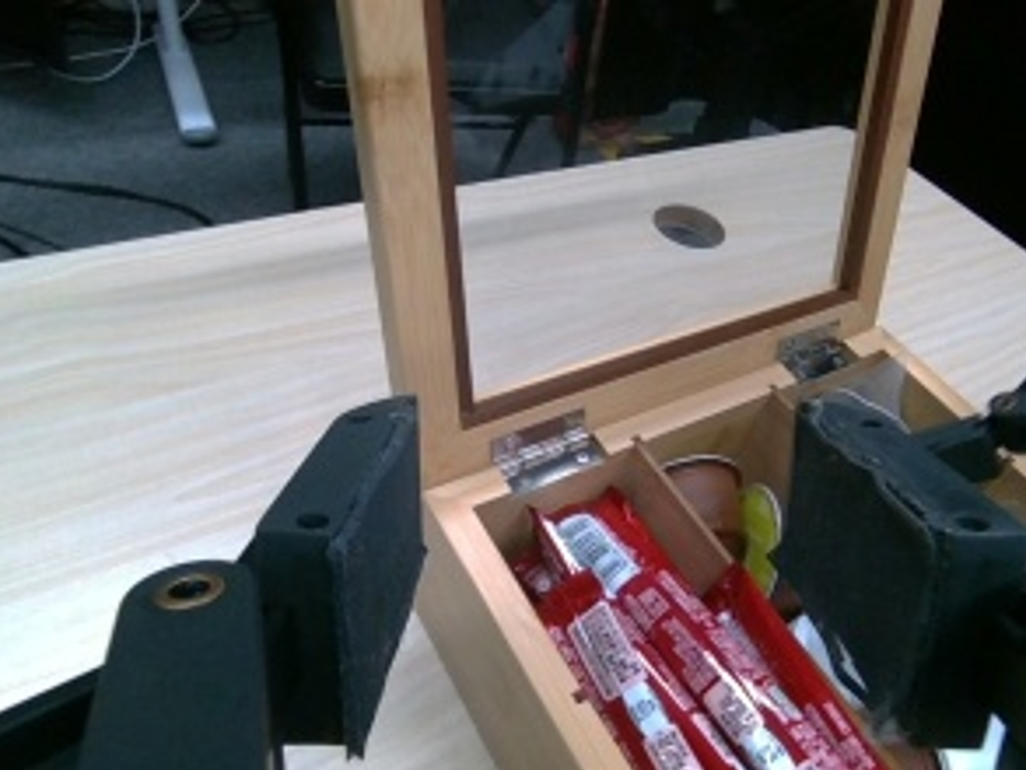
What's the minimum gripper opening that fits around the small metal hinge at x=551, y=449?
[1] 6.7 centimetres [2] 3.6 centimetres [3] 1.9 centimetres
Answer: 3
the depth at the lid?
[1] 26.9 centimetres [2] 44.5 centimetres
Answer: 1
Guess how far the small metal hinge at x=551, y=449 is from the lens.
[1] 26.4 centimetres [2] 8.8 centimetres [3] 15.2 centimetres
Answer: 1
